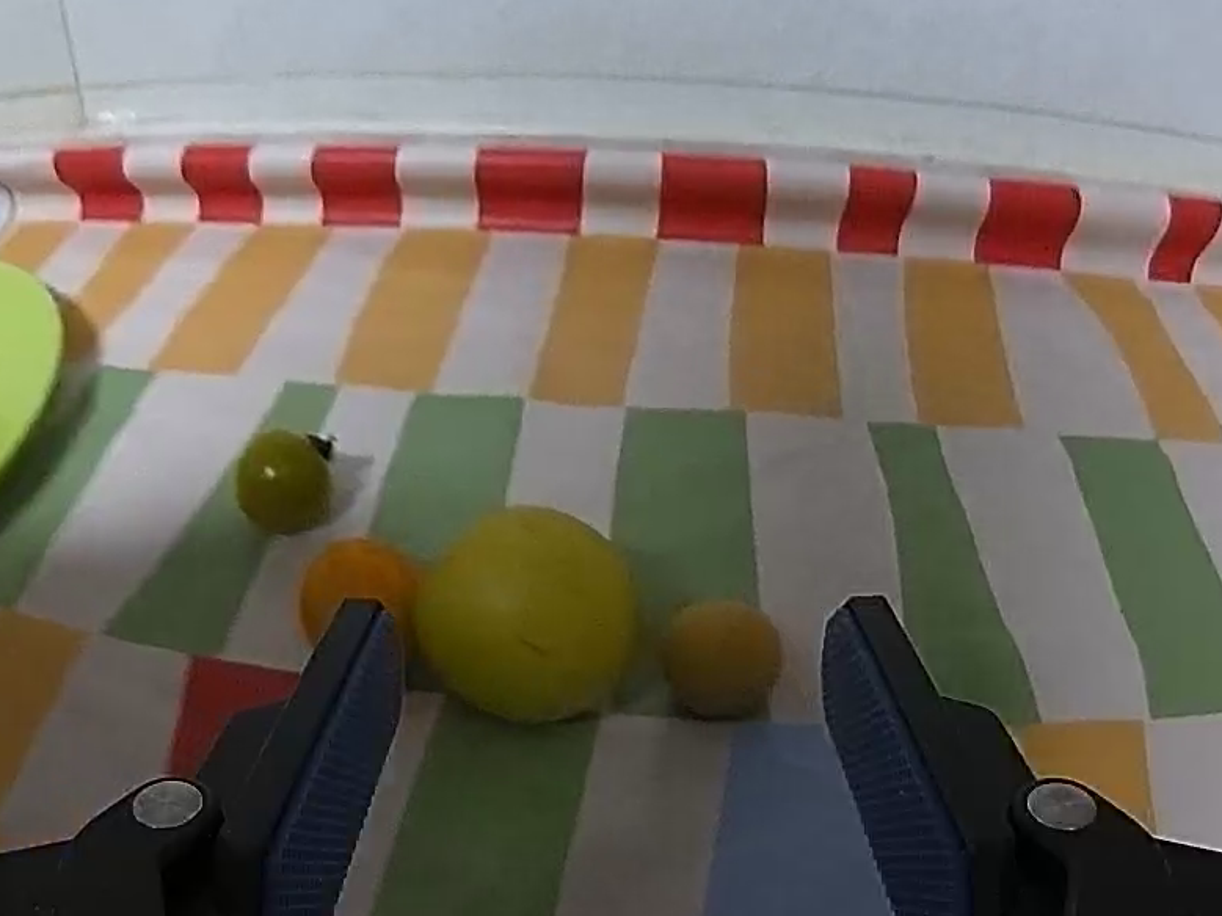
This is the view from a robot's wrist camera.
To reach the horizontal middle of the picture, the small green fruit at [284, 477] must slide right.
The horizontal direction the small green fruit at [284, 477] must move in the image to reach the small yellow fruit at [722, 653] is right.
Carrying the large yellow fruit at [534, 610] to the striped cloth at [758, 363] means a horizontal move to the right in the frame.
Sliding the striped cloth at [758, 363] over to the large yellow fruit at [534, 610] would move it in the image in this vertical direction: down.
the depth move for the striped cloth at [758, 363] to reach the small yellow fruit at [722, 653], relative to the camera, is closer
Vertical direction in the photo, the small green fruit at [284, 477] to the small yellow fruit at [722, 653]: down.
